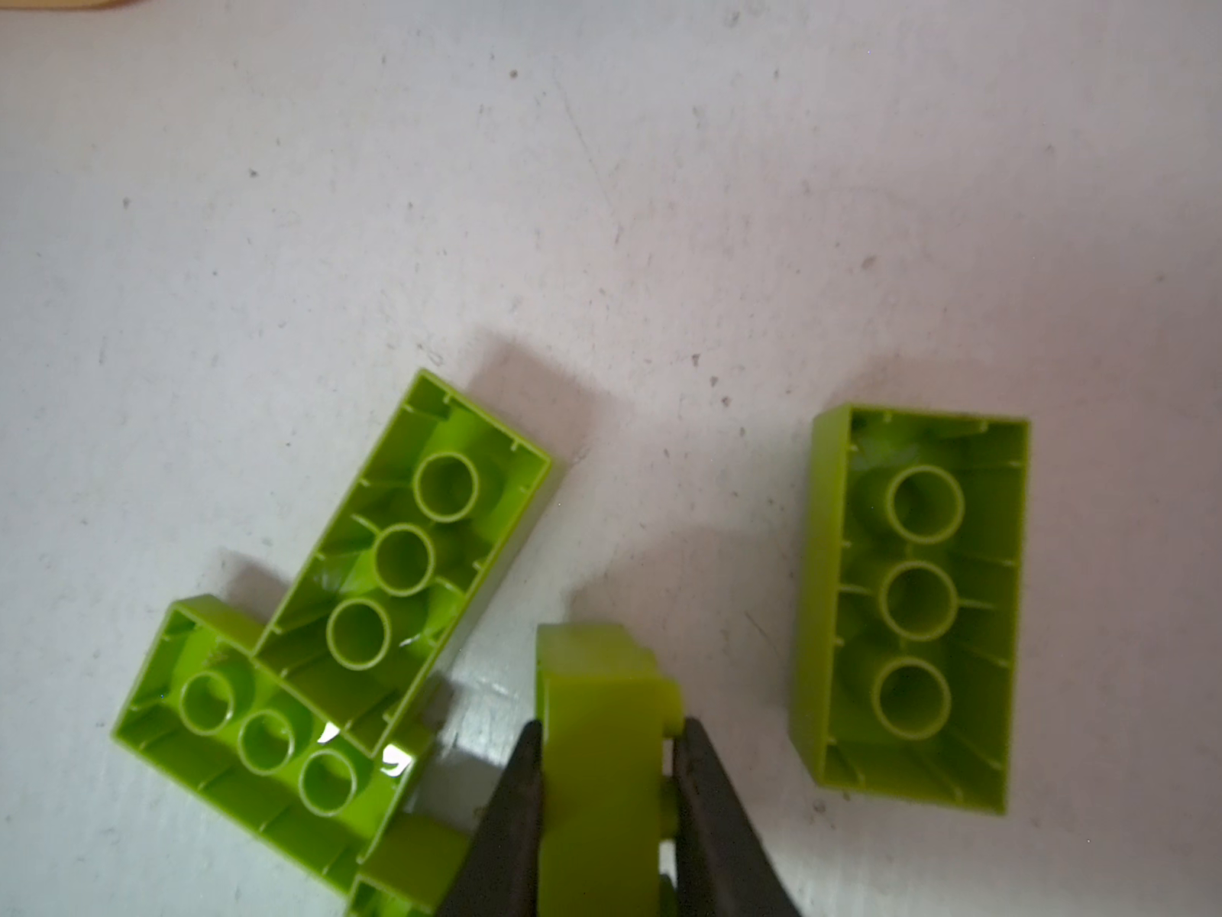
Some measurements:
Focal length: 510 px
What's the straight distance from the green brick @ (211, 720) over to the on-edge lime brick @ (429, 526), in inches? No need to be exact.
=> Looks like 3 inches.
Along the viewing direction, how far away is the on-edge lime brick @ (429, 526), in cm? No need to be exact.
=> Close to 10 centimeters.
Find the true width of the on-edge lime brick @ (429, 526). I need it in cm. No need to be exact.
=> It measures about 3 centimeters.
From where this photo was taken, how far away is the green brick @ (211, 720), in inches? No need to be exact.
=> 4 inches or so.
